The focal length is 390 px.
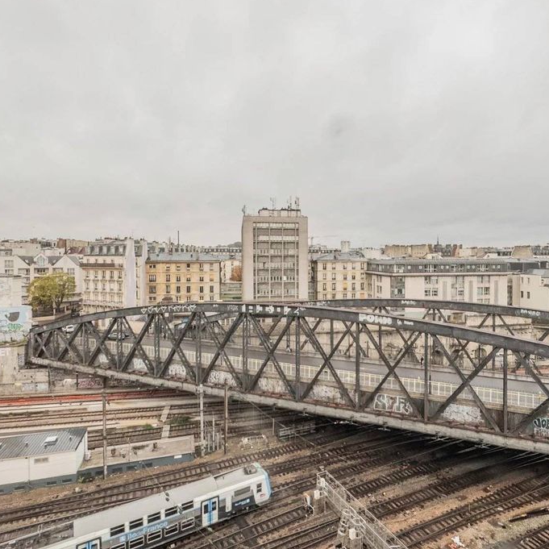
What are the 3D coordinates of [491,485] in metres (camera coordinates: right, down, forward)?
(12.69, 12.36, 21.98)

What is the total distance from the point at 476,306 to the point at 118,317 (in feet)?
104

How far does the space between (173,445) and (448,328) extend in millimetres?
19960

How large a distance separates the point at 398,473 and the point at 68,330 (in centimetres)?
4883

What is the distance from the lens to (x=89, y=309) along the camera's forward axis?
244ft

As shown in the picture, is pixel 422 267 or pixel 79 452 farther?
pixel 422 267

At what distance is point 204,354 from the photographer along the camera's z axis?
37.6 m

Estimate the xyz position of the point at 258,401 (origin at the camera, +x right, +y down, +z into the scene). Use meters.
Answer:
(-1.06, 9.02, 27.66)

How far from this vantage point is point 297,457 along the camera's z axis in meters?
25.8

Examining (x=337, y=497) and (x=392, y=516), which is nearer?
(x=337, y=497)

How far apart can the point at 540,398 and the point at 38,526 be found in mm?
27416

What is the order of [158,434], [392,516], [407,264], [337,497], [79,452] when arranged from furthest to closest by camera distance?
[407,264] → [158,434] → [79,452] → [392,516] → [337,497]

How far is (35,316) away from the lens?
6644cm

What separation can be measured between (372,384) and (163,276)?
5551 centimetres

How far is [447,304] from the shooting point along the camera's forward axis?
3376 cm

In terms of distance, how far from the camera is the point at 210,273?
248 ft

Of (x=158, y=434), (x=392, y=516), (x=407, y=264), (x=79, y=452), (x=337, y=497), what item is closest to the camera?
(x=337, y=497)

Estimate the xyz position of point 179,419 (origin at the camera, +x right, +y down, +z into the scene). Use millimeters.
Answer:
(-7786, 12066, 32997)

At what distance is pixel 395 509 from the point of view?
1988 centimetres

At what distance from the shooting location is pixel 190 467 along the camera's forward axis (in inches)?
983

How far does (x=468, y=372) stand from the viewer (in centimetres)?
3536

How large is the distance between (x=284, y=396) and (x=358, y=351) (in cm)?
738
